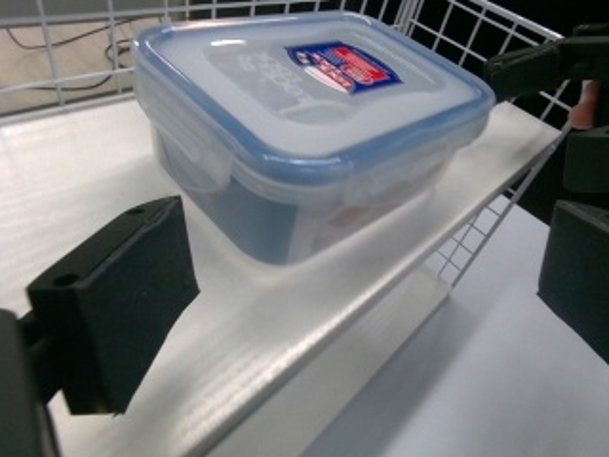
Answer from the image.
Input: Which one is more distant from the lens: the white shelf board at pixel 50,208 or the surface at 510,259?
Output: The surface at 510,259.
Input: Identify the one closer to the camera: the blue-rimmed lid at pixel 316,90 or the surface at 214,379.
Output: The surface at 214,379.
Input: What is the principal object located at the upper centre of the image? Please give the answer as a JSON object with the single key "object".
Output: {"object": "plastic food storage container"}
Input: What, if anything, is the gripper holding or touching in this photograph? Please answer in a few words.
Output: Nothing, as far as can be seen.
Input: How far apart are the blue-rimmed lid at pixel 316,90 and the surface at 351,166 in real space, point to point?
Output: 1.6 inches.
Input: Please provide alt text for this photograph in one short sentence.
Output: A clear plastic container with a blue-rimmed lid sits on a white shelf, with dark gripper fingers in the foreground.
